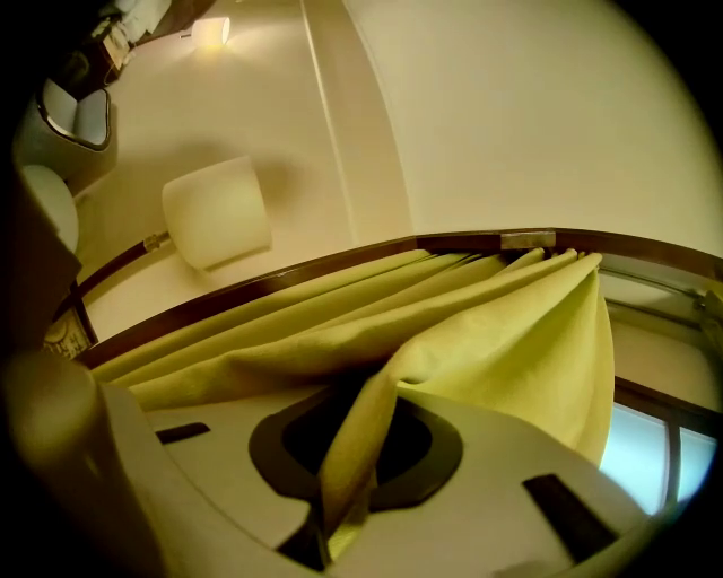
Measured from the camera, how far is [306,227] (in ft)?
3.386

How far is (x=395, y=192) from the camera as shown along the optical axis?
1318mm

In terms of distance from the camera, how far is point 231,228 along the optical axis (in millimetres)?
567

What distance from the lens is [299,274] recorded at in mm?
495

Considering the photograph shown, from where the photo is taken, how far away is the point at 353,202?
1.165 metres

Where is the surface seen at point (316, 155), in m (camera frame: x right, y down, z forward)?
(-0.326, -0.935, 0.974)

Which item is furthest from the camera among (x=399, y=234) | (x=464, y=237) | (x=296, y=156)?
(x=399, y=234)

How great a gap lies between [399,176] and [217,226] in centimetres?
138.7

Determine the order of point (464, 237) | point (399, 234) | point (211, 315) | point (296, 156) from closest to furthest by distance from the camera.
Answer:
point (211, 315)
point (464, 237)
point (296, 156)
point (399, 234)

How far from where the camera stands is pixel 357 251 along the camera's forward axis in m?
0.585

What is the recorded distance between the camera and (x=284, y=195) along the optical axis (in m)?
0.927

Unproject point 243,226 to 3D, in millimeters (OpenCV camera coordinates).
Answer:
(-498, -265, 595)

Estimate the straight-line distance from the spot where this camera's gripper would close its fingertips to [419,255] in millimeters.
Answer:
602

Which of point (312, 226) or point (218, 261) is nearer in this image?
point (218, 261)

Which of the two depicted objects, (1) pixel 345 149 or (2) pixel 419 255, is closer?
(2) pixel 419 255

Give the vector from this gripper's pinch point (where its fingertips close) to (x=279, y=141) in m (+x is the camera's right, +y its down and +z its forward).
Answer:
(-0.545, -1.026, 0.728)

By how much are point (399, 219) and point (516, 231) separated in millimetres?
1070

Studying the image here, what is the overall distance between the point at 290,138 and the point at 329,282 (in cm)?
114.0

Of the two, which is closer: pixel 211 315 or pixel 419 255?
pixel 211 315

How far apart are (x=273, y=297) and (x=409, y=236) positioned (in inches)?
23.27

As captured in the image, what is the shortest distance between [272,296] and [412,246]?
0.571 metres

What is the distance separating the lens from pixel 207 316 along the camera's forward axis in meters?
0.376

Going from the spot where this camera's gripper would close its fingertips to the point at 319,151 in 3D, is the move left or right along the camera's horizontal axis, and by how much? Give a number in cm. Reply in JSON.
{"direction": "left", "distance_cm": 30.7}

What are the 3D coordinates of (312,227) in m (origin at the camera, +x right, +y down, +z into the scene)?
(-0.338, -0.412, 1.051)

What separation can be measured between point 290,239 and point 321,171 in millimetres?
530

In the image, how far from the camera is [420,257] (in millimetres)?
612
